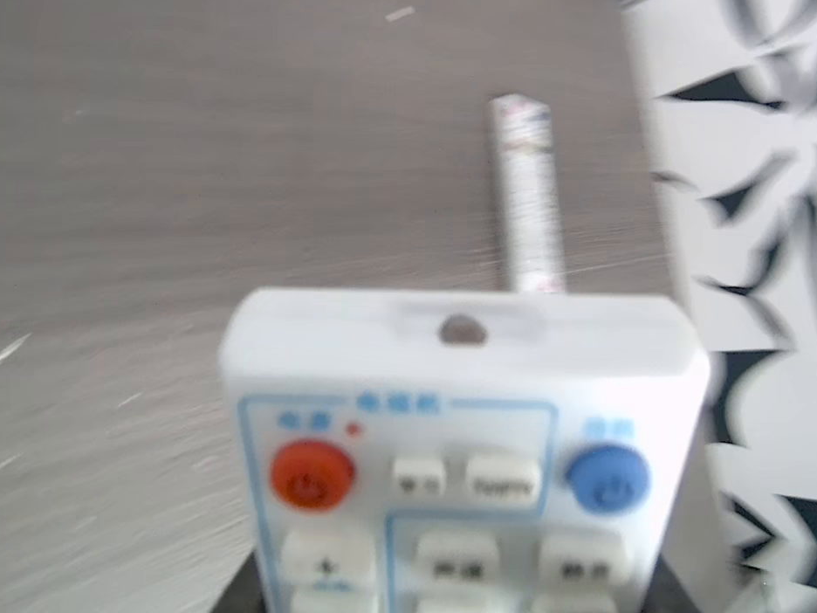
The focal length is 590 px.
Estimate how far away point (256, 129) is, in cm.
39.2
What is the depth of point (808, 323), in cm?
68.7
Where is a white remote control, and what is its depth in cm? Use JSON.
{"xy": [468, 433], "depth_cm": 6.1}
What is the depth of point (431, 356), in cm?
6.1
